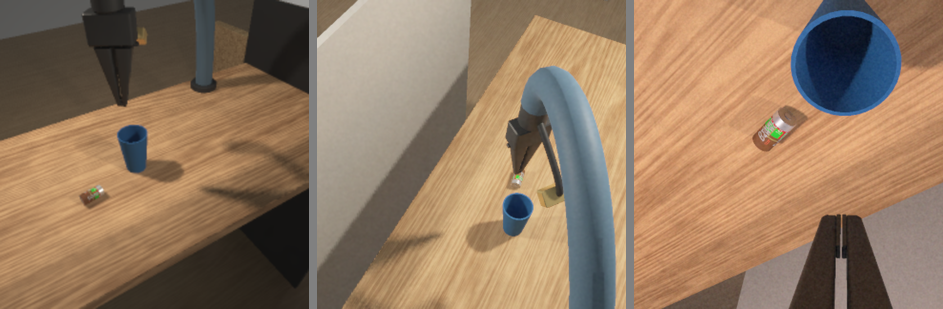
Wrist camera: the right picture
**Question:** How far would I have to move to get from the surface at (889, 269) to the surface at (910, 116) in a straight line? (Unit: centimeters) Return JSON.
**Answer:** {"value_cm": 45.8}

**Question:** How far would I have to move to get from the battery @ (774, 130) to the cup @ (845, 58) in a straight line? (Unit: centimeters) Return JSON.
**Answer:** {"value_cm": 11.0}

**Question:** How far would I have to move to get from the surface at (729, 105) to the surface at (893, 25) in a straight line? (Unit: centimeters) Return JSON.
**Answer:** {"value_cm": 19.1}

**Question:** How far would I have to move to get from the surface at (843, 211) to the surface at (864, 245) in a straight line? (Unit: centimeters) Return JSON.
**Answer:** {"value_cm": 33.1}

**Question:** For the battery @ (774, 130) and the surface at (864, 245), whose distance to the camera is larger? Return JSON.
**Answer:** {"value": "battery @ (774, 130)"}

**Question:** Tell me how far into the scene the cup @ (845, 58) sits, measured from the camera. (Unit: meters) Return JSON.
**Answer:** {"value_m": 0.253}

